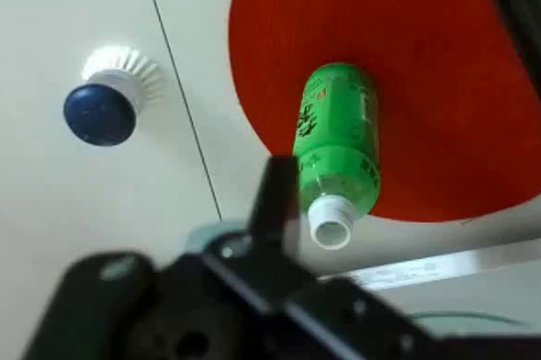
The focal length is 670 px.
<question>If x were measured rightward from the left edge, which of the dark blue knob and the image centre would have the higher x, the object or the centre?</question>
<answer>The centre.</answer>
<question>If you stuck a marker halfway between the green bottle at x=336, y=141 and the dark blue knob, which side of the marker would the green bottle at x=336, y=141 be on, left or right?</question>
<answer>Right.</answer>
